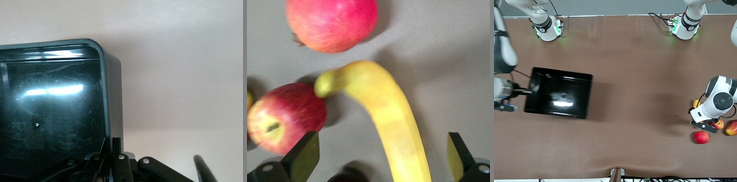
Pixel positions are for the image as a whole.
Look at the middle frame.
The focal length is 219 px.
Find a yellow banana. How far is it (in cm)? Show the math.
Location: (390, 116)
Opposite edges: (339, 68), (431, 179)
Span in pixels = √((431 - 339)² + (179 - 68)²) = 144 px
True span ≈ 14.4 cm
Distance from the camera = focal length × true span / span in pixels = 219 × 14.4 / 144 = 21.9 cm
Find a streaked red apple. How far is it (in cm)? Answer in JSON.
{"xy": [285, 116], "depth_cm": 20.8}
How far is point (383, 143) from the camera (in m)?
0.215
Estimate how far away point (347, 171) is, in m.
0.283
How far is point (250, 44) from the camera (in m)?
0.271
